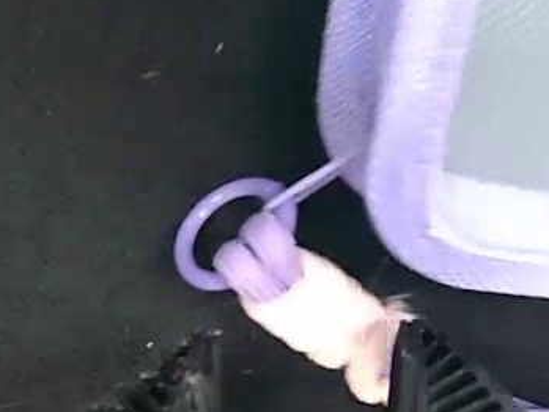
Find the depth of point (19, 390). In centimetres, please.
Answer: 14.6 centimeters
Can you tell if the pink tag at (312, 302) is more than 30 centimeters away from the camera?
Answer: no
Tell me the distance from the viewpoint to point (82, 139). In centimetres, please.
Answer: 12.8 centimeters
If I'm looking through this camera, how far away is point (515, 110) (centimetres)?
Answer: 11.9 centimeters
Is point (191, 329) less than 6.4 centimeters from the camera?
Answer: no
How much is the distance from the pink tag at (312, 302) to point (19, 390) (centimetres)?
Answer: 6.5 centimeters
